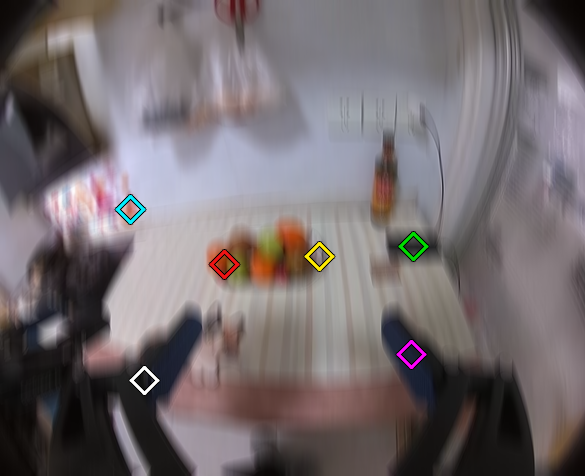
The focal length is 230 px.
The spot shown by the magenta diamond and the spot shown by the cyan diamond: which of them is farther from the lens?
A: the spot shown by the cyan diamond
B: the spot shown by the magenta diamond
A
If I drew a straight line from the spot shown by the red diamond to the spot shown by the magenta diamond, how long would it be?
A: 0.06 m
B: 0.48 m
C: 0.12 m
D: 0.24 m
B
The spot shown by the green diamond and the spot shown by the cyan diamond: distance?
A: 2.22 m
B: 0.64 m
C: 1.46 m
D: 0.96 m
D
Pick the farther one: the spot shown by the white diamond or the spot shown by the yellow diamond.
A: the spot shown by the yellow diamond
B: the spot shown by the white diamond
A
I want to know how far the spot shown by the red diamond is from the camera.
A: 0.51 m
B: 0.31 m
A
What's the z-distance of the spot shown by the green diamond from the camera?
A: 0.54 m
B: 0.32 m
A
